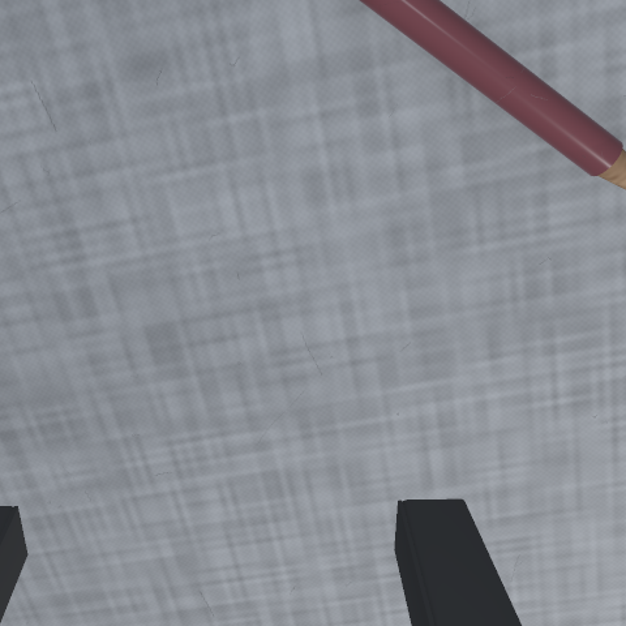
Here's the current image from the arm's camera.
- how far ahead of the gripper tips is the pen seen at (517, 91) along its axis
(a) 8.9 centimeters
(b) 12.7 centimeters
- a
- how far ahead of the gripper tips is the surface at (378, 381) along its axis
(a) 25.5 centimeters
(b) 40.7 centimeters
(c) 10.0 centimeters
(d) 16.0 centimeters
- c
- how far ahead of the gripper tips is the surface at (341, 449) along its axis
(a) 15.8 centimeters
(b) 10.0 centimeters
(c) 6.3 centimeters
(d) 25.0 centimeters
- b
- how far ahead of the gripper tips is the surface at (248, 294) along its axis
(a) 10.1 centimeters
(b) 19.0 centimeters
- a
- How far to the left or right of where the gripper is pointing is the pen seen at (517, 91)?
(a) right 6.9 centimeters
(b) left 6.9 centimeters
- a
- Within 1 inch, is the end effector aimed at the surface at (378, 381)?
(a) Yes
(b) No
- b
